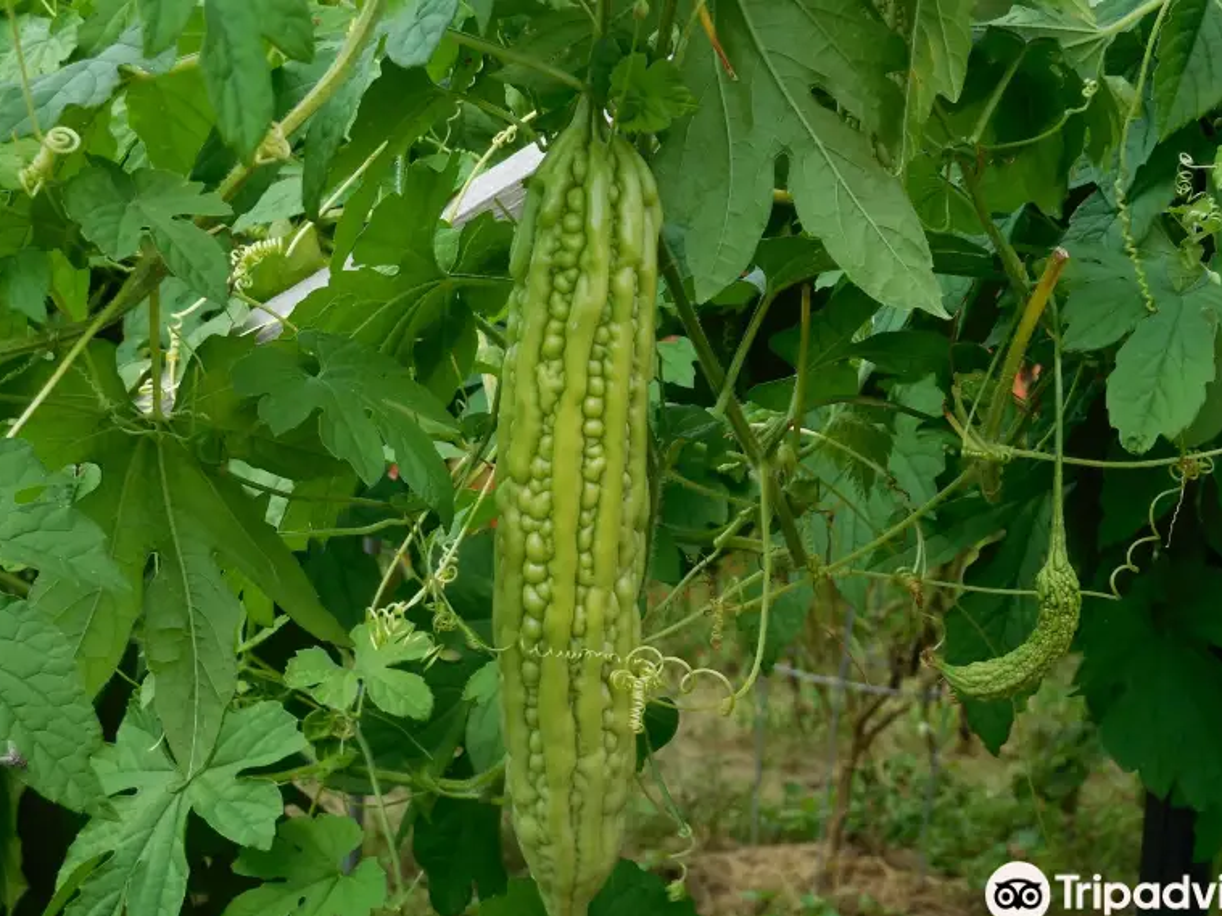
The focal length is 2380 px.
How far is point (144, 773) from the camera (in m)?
1.010
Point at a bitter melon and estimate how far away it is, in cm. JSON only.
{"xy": [577, 503], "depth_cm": 73.6}
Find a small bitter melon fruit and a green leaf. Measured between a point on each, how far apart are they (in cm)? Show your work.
Small bitter melon fruit: pixel (1036, 643), depth: about 89.7 cm
Green leaf: pixel (184, 581), depth: about 83.3 cm
Gap across the image: about 31.0 cm
Depth gap = 89.7 - 83.3 = 6.4 cm
Straight-line distance = sqrt(gap across the image^2 + depth gap^2) = sqrt(31.0^2 + 6.4^2) = 31.7 cm
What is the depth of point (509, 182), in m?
0.942
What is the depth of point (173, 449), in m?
0.852
